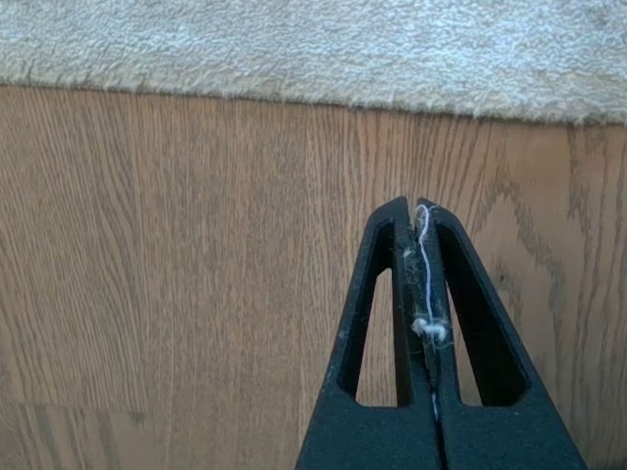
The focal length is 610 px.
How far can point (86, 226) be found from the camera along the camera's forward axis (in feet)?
1.567

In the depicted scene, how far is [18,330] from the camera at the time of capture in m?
0.525

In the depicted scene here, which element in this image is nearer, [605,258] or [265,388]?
[605,258]

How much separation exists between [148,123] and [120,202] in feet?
0.221

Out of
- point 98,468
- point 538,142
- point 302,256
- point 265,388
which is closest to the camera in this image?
point 538,142

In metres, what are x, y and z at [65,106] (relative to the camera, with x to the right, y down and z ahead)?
(-0.175, -0.090, 0.442)

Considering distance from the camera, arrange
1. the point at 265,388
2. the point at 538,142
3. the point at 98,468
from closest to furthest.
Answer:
the point at 538,142, the point at 265,388, the point at 98,468

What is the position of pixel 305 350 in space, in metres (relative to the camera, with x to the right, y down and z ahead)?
(-0.007, 0.097, 0.501)

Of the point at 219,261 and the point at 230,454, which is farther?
the point at 230,454

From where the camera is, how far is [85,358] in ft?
1.730

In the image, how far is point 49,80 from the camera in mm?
429

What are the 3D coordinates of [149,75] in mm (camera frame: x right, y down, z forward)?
(-109, -107, 417)

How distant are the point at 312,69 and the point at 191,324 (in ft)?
0.756

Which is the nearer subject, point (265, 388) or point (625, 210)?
point (625, 210)

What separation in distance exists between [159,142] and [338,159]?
12.9 cm

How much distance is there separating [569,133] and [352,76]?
157 mm

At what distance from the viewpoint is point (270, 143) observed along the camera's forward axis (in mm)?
437

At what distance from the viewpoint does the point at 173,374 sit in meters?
0.524

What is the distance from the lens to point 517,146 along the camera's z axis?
419mm

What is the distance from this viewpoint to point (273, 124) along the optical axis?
43.1 centimetres

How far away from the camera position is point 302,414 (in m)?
0.525

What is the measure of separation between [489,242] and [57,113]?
327 mm

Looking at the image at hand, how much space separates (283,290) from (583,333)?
243 mm
